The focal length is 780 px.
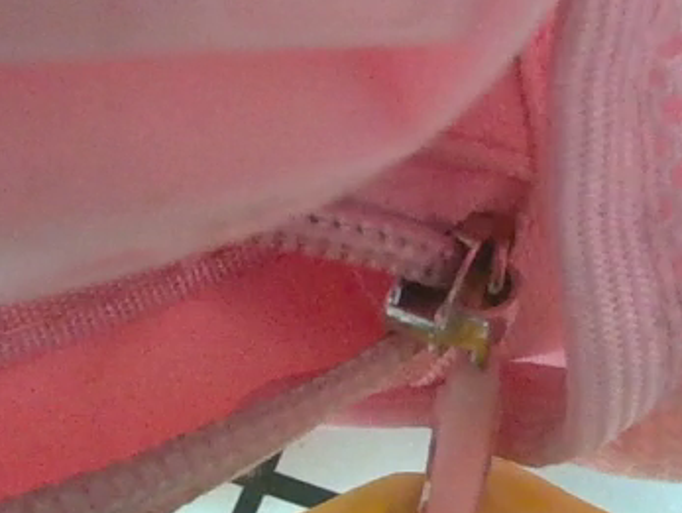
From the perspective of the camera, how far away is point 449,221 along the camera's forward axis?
76 mm

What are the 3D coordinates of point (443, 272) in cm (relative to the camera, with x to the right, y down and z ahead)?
(1.0, 0.2, 7.6)

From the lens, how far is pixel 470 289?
0.08 metres

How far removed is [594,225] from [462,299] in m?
0.01

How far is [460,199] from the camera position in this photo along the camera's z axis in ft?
0.25

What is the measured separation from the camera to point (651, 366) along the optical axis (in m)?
0.07

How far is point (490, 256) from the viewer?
0.248ft

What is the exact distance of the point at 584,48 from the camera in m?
0.07

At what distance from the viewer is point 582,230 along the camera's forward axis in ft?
0.23

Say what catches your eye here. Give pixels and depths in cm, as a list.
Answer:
- metal slider [451, 303]: 7.6 cm

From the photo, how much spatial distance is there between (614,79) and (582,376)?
0.03 m

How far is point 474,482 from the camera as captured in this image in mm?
78

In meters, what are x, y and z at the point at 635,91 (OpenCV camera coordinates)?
(0.027, -0.015, 0.068)
